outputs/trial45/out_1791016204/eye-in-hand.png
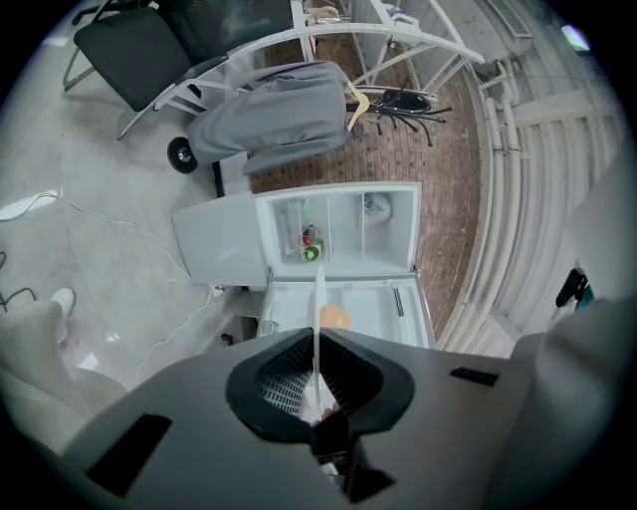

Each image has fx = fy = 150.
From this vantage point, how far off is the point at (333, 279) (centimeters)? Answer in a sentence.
The camera is 74.3 centimetres from the point at (333, 279).
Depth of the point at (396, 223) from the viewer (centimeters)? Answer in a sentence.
It's roughly 83.0 centimetres from the lens.
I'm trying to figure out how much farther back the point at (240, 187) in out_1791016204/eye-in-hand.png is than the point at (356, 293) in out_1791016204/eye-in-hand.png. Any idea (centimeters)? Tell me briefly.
Roughly 50.4 centimetres.
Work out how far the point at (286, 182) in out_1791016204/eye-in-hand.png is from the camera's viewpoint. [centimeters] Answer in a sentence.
Its depth is about 117.8 centimetres.
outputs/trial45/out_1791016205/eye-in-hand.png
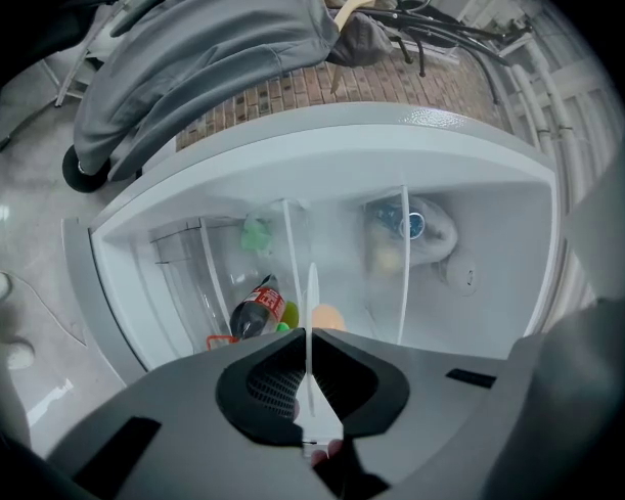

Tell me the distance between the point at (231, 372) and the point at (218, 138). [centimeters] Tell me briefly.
roughly 14.5 centimetres
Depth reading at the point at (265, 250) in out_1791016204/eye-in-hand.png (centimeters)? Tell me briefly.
Close to 81.1 centimetres.
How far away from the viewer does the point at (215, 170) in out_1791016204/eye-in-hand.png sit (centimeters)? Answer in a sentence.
I'd say 113.9 centimetres.
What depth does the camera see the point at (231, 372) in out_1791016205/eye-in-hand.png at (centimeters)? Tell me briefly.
Around 4.8 centimetres.
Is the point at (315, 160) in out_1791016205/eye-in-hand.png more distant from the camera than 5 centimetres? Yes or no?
yes
